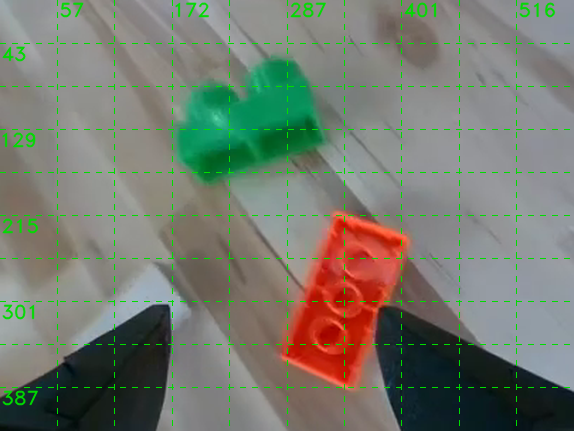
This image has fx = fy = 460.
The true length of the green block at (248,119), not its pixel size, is 0.064 m.
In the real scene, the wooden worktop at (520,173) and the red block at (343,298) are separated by 0.090 m, point to point.
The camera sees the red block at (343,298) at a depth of 0.185 m.
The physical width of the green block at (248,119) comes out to 0.038 m.
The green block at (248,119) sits 0.196 m from the camera.
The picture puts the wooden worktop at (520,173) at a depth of 0.188 m.
